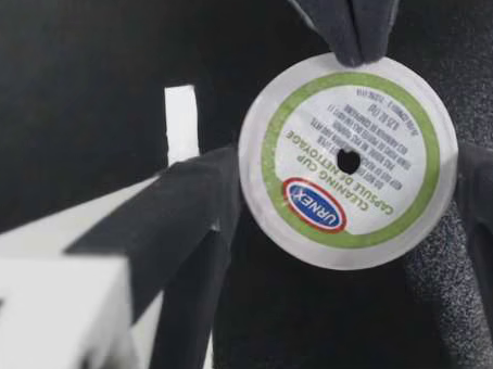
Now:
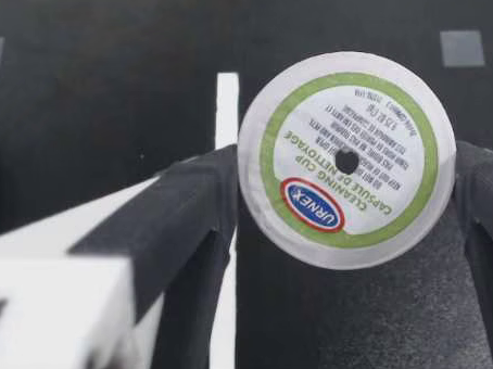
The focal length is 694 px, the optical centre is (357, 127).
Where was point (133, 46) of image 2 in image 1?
[26, 53]
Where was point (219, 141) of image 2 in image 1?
hidden
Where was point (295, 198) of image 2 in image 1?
moved
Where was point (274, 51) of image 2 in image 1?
[239, 43]
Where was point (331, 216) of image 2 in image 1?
moved
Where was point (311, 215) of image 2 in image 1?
moved
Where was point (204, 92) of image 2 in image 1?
[140, 120]
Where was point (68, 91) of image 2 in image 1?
out of view
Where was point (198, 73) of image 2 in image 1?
[127, 89]
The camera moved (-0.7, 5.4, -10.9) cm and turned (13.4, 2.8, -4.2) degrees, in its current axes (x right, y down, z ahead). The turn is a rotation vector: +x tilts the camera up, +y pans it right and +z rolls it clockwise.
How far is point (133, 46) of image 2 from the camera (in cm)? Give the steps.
In image 1: (26, 53)
Lens distortion: small
With the camera's turn undone = (26, 53) rotated by (-13.4, -2.8, 4.2) degrees = (-16, 190)
Disparity in x = -16 − 133 = -149 px
Pixels from centre = -16 − 357 = -373 px
Depth = (focal length × move right − pixels from centre × move ahead) ÷ disparity = (694 × (-0.7) − (-373) × (-10.9)) ÷ (-149) = (-485.8 − 4065.7) ÷ (-149) = -4551.5 ÷ (-149) = 30.5 cm
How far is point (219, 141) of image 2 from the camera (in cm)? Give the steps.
In image 1: hidden, so can't triangulate
Depth ≈ 28.9 cm
